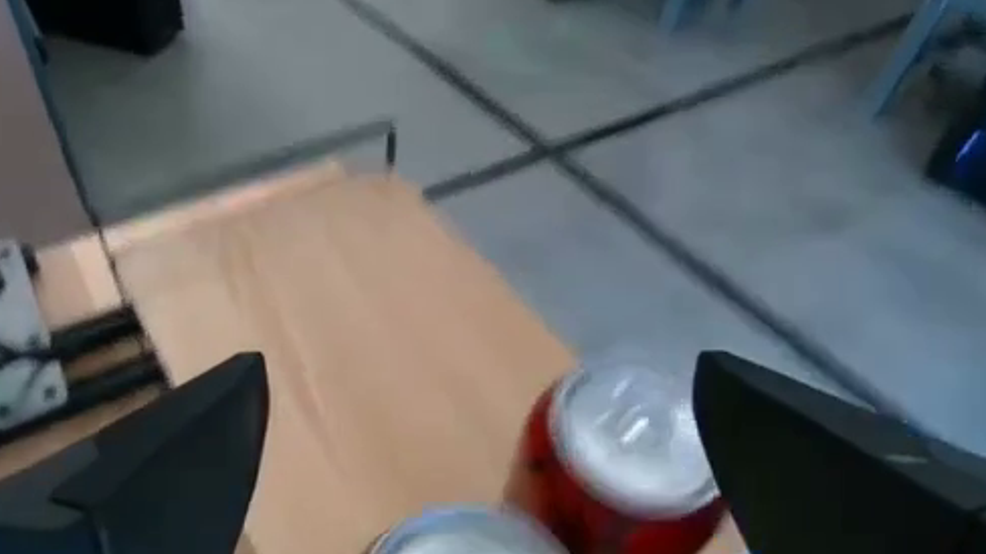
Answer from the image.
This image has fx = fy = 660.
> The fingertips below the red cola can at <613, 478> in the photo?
No
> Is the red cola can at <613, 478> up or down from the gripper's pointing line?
Down
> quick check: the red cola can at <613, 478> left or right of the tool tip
Right
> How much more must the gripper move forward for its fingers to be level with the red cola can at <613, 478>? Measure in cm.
4.9 centimetres
